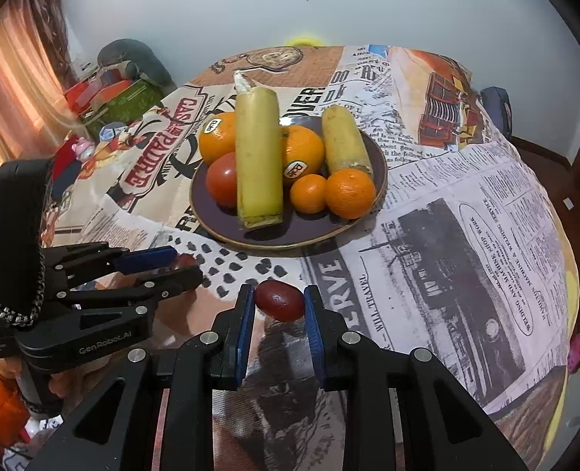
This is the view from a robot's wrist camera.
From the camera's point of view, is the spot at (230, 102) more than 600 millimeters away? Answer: no
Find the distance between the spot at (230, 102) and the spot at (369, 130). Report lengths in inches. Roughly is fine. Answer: Somewhere around 10 inches.
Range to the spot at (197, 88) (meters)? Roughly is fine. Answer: The depth is 0.43 meters.
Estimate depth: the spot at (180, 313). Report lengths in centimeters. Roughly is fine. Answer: I'd say 16 centimeters.
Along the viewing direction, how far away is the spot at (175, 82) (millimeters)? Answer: Approximately 1223 millimeters.
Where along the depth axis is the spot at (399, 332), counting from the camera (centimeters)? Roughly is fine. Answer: Estimated at 14 centimeters.
